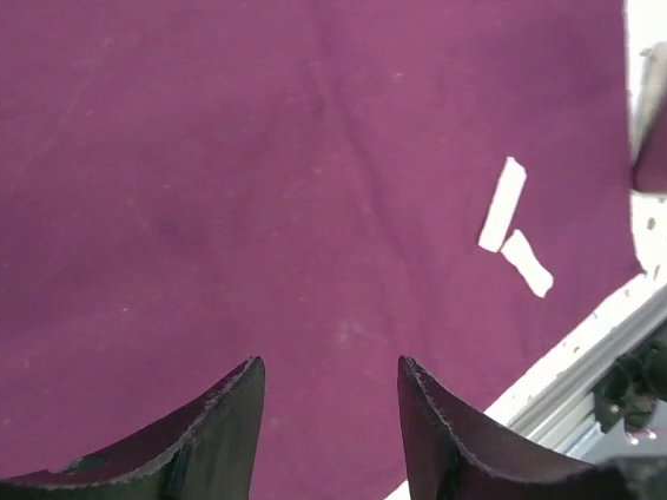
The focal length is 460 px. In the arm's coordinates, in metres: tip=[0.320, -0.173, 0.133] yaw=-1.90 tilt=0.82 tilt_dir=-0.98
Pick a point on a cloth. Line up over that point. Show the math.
Cloth: pixel (215, 183)
Where the gripper would land: (221, 292)
Offset right in the image ≈ 0.000 m
Offset up in the image ≈ 0.056 m
Image right, in the arm's axes = (cos(yaw), sin(yaw)) = (cos(-1.90), sin(-1.90)) = (-0.323, -0.946)
Image up, in the arm's axes = (-sin(yaw), cos(yaw)) = (0.946, -0.323)
Move = offset right × image right + offset up × image up = 0.000 × (-0.323, -0.946) + 0.056 × (0.946, -0.323) = (0.053, -0.018) m
New position = tip + move = (0.320, -0.173) + (0.053, -0.018) = (0.373, -0.191) m
Length of the move = √(0.053² + (-0.018)²) = 0.056 m
Lined up already (within 0.02 m)? 0.056 ≥ 0.02, so no
